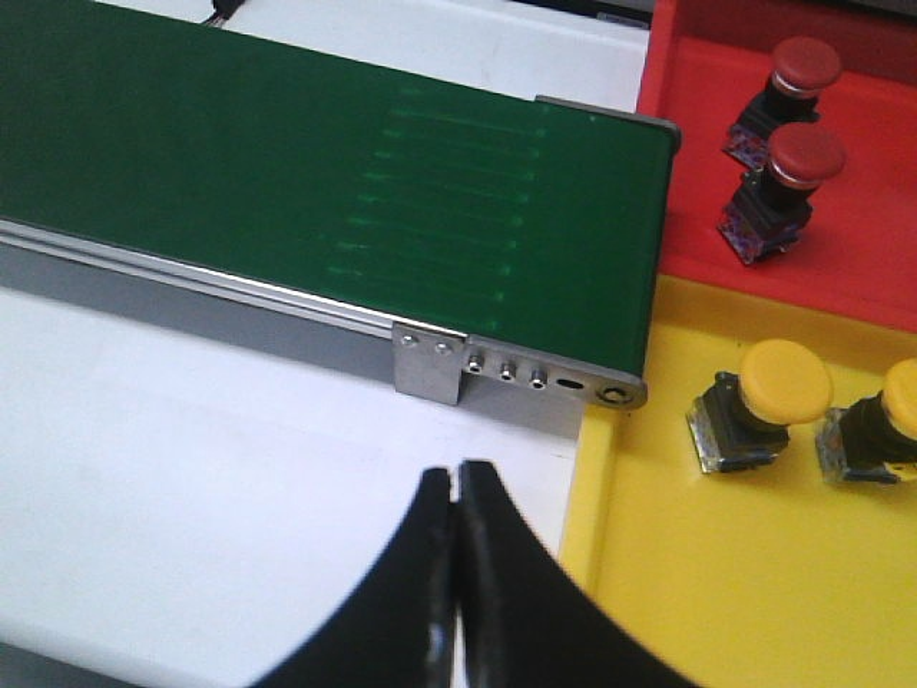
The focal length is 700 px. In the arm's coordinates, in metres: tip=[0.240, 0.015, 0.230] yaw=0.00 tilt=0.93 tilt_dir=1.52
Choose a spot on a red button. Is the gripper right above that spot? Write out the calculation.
Red button: pixel (807, 63)
Spot straight below the gripper: (441, 680)
Gap right in the image ≈ 0.200 m
Gap up in the image ≈ 0.295 m
Image right, in the arm's axes = (cos(yaw), sin(yaw)) = (cos(0.00), sin(0.00)) = (1.000, 0.000)
Image up, in the arm's axes = (-sin(yaw), cos(yaw)) = (0.000, 1.000)
Move = gap right × image right + gap up × image up = 0.200 × (1.000, 0.000) + 0.295 × (0.000, 1.000) = (0.200, 0.295) m
Goal = tip + move = (0.240, 0.015) + (0.200, 0.295) = (0.440, 0.310) m
Length of the move = √(0.200² + 0.295²) = 0.356 m
Lined up (within 0.02 m)? 0.356 ≥ 0.02, so no
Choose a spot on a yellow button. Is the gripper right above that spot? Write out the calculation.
Yellow button: pixel (784, 380)
Spot straight below the gripper: (441, 680)
Gap right in the image ≈ 0.139 m
Gap up in the image ≈ 0.101 m
Image right, in the arm's axes = (cos(yaw), sin(yaw)) = (cos(0.00), sin(0.00)) = (1.000, 0.000)
Image up, in the arm's axes = (-sin(yaw), cos(yaw)) = (0.000, 1.000)
Move = gap right × image right + gap up × image up = 0.139 × (1.000, 0.000) + 0.101 × (0.000, 1.000) = (0.139, 0.101) m
Goal = tip + move = (0.240, 0.015) + (0.139, 0.101) = (0.379, 0.116) m
Length of the move = √(0.139² + 0.101²) = 0.172 m
Lined up (within 0.02 m)? 0.172 ≥ 0.02, so no
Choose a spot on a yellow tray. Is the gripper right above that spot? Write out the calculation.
Yellow tray: pixel (768, 576)
Spot straight below the gripper: (441, 680)
Gap right in the image ≈ 0.149 m
Gap up in the image ≈ 0.041 m
Image right, in the arm's axes = (cos(yaw), sin(yaw)) = (cos(0.00), sin(0.00)) = (1.000, 0.000)
Image up, in the arm's axes = (-sin(yaw), cos(yaw)) = (0.000, 1.000)
Move = gap right × image right + gap up × image up = 0.149 × (1.000, 0.000) + 0.041 × (0.000, 1.000) = (0.149, 0.041) m
Goal = tip + move = (0.240, 0.015) + (0.149, 0.041) = (0.389, 0.056) m
Length of the move = √(0.149² + 0.041²) = 0.155 m
Lined up (within 0.02 m)? 0.155 ≥ 0.02, so no
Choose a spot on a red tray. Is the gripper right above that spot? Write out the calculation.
Red tray: pixel (851, 265)
Spot straight below the gripper: (441, 680)
Gap right in the image ≈ 0.240 m
Gap up in the image ≈ 0.215 m
Image right, in the arm's axes = (cos(yaw), sin(yaw)) = (cos(0.00), sin(0.00)) = (1.000, 0.000)
Image up, in the arm's axes = (-sin(yaw), cos(yaw)) = (0.000, 1.000)
Move = gap right × image right + gap up × image up = 0.240 × (1.000, 0.000) + 0.215 × (0.000, 1.000) = (0.240, 0.215) m
Goal = tip + move = (0.240, 0.015) + (0.240, 0.215) = (0.480, 0.230) m
Length of the move = √(0.240² + 0.215²) = 0.322 m
Lined up (within 0.02 m)? 0.322 ≥ 0.02, so no
